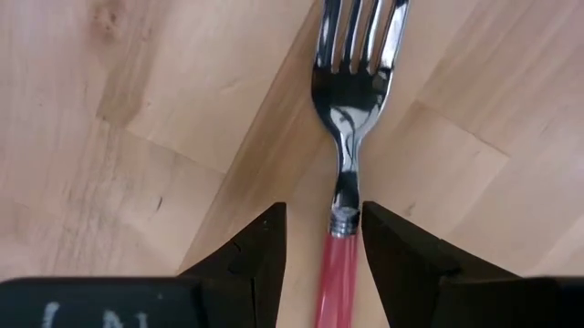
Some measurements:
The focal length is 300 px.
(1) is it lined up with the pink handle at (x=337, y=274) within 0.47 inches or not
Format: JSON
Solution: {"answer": false}
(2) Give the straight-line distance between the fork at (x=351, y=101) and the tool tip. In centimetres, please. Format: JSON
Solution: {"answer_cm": 4.3}
